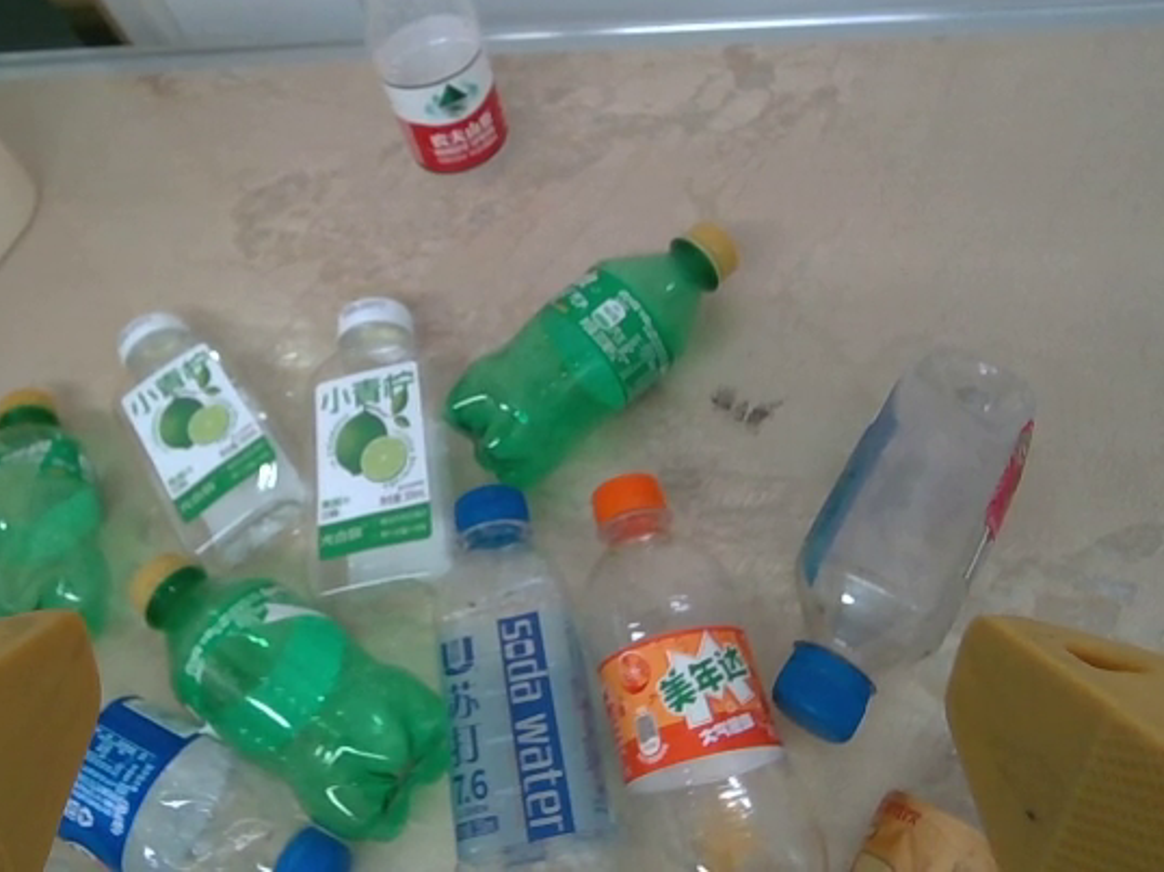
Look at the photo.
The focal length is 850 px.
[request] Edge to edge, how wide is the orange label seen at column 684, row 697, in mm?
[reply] 54 mm
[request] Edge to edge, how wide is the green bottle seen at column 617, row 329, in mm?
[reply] 58 mm
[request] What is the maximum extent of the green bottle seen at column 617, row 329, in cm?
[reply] 16.0 cm
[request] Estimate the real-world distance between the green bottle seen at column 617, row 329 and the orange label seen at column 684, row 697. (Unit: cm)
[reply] 15.7 cm
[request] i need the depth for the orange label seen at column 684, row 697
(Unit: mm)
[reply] 287 mm
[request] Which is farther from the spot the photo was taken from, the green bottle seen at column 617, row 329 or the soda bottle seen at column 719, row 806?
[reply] the green bottle
